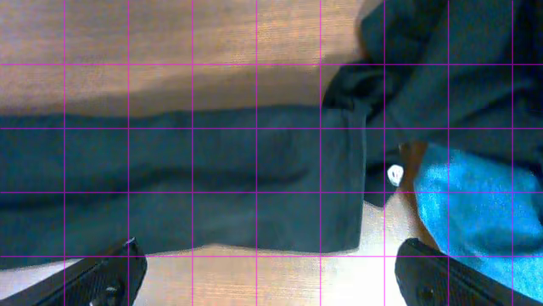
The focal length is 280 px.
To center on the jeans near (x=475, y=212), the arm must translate right.
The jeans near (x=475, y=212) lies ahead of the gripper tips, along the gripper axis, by 10.6 centimeters.
